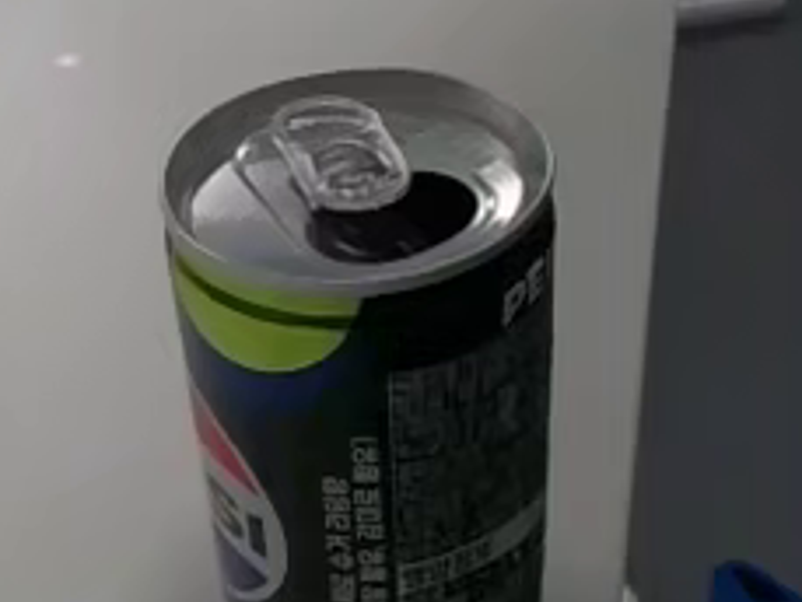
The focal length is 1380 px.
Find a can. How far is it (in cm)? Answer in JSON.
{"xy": [358, 428], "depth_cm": 17.9}
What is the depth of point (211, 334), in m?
0.18
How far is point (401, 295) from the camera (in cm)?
16.9
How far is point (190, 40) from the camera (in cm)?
44.1
